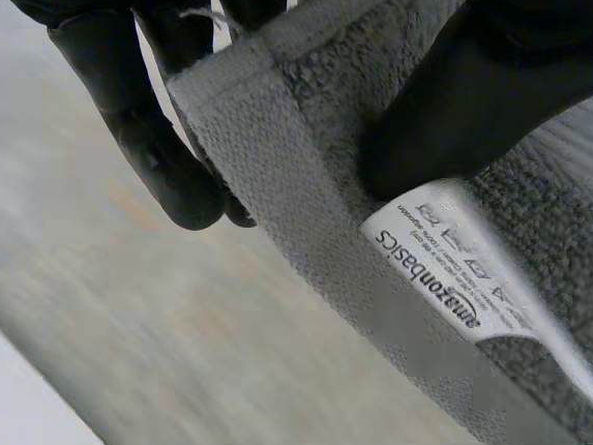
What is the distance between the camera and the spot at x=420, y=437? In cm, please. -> 44.9 cm
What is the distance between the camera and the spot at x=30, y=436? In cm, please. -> 48.9 cm
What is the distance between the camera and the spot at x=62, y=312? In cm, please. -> 52.0 cm
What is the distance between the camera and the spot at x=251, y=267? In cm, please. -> 50.0 cm
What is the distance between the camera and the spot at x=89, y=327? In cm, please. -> 51.1 cm
